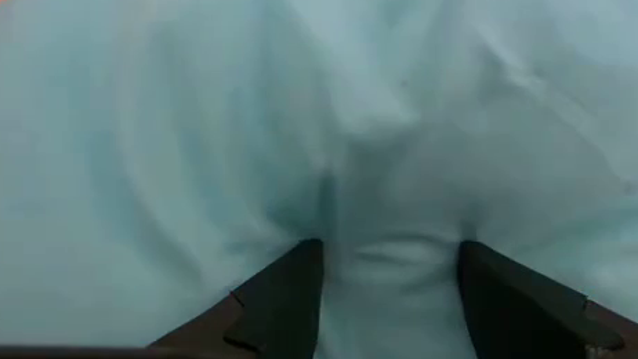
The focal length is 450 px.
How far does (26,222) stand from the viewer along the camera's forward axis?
0.341 feet

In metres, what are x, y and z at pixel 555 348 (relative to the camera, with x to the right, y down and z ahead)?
(0.034, 0.024, 0.062)

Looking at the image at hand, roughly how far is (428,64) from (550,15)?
4.5cm

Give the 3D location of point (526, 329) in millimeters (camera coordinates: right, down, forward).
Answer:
(33, 24, 69)

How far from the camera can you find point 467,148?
0.111m

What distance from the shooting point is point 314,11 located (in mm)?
124

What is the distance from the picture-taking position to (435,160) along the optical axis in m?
0.110

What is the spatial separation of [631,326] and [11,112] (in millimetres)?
139

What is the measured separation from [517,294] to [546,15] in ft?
0.321

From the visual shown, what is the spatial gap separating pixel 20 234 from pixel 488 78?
12.3 centimetres

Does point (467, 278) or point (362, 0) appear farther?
point (362, 0)

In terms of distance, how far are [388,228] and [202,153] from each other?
0.161ft

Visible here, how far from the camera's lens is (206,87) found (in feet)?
0.381

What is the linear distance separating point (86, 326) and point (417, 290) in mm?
73

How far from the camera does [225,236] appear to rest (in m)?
0.105

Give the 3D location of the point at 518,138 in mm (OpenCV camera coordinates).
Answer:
(52, -11, 113)

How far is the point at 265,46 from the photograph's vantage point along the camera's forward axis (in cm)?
11.9

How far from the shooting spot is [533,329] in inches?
2.65

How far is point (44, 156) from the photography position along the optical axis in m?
0.110
